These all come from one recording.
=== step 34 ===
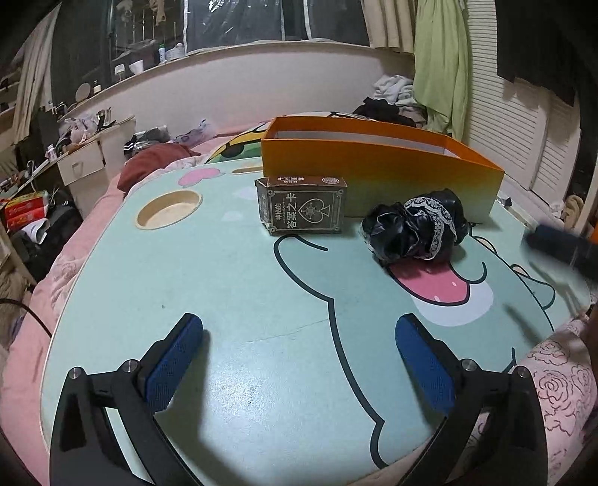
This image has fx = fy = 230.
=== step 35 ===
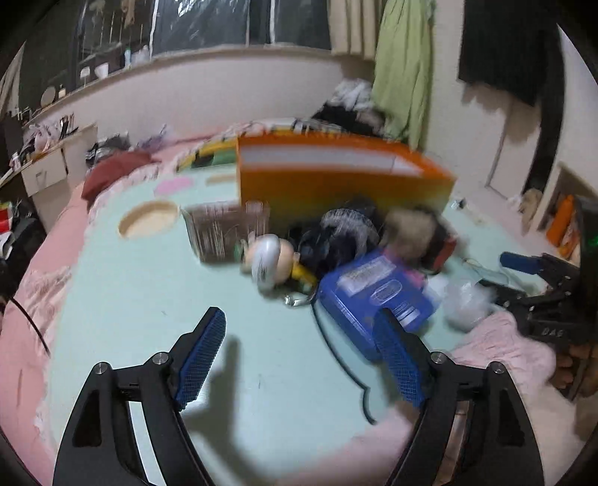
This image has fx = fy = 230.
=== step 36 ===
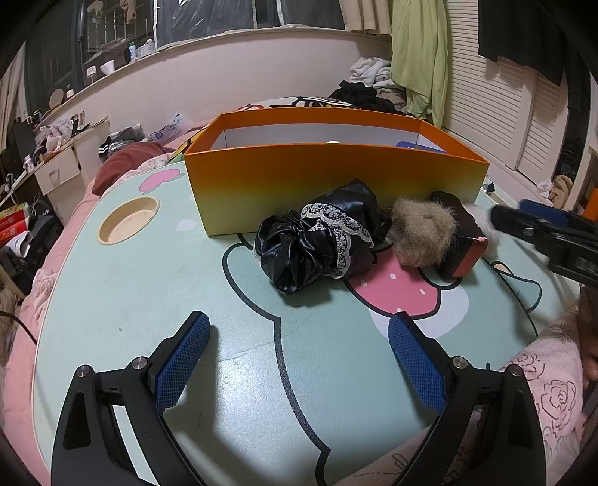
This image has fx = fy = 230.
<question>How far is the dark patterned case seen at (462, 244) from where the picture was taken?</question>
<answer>11.6 centimeters.</answer>
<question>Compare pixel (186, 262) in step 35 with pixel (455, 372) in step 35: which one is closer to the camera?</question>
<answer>Pixel (455, 372) in step 35.</answer>
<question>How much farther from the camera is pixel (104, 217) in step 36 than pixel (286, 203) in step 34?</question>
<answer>3.7 centimeters.</answer>
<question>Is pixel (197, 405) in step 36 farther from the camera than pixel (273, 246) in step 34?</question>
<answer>No.</answer>
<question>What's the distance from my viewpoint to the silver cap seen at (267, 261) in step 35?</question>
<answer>15.6 centimeters.</answer>
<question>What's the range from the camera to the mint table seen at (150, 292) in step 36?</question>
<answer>13.2 centimeters.</answer>
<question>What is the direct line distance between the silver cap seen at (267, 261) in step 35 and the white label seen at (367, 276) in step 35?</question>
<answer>7.1 centimeters.</answer>
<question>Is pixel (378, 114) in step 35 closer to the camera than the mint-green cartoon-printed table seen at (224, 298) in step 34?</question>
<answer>No.</answer>
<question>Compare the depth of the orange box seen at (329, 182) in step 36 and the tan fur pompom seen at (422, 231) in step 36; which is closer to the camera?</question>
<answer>The tan fur pompom.</answer>
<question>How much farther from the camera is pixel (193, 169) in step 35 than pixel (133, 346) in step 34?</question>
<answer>22.5 centimeters.</answer>
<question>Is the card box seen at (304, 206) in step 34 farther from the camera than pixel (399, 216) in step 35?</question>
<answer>No.</answer>
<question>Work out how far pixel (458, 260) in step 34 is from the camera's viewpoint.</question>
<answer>15.9 centimeters.</answer>
